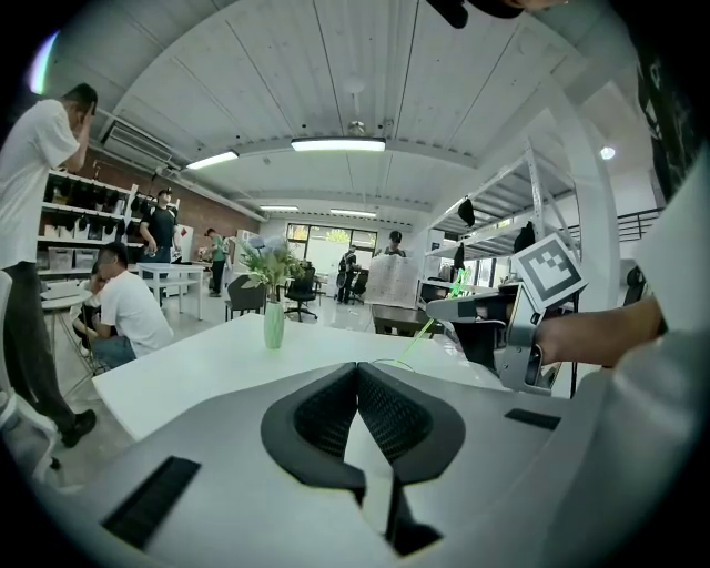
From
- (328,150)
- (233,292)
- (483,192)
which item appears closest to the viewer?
(483,192)

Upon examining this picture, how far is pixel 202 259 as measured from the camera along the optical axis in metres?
3.715

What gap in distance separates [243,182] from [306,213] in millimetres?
2244

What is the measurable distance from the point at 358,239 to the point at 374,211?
102.0cm

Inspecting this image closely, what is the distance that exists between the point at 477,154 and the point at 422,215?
2899 millimetres

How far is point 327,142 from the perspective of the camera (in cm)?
198.1

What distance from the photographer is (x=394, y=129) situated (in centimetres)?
203.7

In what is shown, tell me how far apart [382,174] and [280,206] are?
11.272 ft

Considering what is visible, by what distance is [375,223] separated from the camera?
5.311 meters

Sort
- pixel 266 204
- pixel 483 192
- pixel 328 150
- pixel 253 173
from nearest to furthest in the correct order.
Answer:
1. pixel 483 192
2. pixel 328 150
3. pixel 253 173
4. pixel 266 204

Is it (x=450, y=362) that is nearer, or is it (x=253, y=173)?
(x=450, y=362)

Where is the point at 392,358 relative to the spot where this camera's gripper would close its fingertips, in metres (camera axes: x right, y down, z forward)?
(0.115, 0.207, 0.428)

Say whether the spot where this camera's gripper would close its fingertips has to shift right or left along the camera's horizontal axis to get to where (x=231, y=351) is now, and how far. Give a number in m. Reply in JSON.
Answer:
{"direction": "left", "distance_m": 0.372}

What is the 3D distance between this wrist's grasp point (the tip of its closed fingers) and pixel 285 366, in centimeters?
39.4

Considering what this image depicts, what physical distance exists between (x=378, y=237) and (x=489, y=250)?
3908 mm

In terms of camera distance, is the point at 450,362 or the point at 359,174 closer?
the point at 450,362

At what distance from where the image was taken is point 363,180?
3.871 metres

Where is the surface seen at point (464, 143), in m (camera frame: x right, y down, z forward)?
(1.740, -2.251, 1.958)

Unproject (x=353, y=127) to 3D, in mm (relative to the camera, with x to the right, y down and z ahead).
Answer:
(-37, -1977, 1671)

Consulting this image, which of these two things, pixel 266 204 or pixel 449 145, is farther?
pixel 266 204

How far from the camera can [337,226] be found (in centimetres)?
537.4

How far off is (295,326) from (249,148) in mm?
3761

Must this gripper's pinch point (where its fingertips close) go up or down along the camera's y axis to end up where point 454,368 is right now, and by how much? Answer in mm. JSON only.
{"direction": "down", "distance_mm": 240}

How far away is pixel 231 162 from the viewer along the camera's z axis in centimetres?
299.0

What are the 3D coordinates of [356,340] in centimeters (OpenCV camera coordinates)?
(0.2, 23.5, 66.9)

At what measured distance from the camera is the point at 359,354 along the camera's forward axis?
54.4 cm

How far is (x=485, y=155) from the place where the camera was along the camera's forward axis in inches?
77.03
